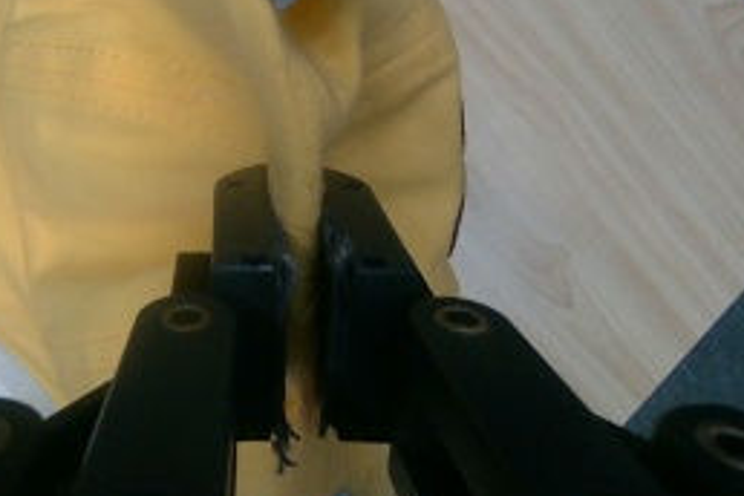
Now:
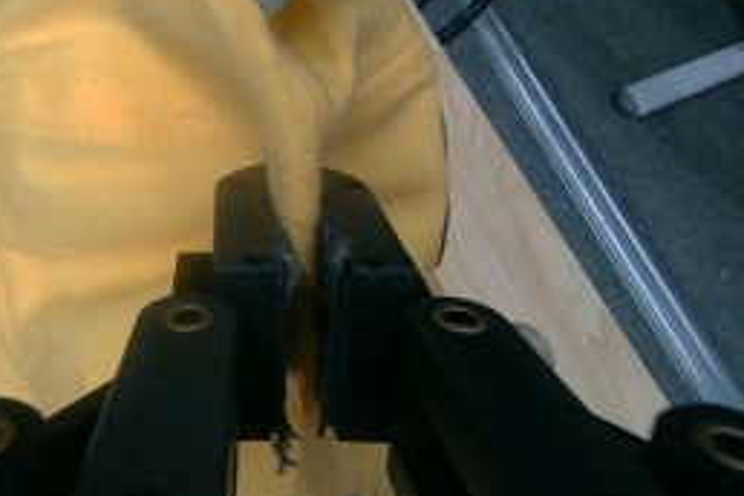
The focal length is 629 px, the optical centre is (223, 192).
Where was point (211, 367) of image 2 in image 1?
on the gripper
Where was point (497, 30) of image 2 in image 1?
out of view
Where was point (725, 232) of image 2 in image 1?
out of view
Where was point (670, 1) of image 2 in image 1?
out of view
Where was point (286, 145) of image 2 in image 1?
moved
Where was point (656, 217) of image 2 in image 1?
out of view
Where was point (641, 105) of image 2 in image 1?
out of view
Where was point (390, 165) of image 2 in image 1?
moved
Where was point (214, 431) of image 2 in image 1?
on the gripper
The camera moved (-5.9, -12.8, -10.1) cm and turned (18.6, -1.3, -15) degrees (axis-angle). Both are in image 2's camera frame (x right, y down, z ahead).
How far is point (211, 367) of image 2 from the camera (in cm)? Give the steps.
Same point in image 1: it moves with the camera, so can't triangulate
Depth ≈ 6.4 cm
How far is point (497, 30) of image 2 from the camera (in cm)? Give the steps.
Same point in image 1: out of view, so can't triangulate
Depth ≈ 134.2 cm
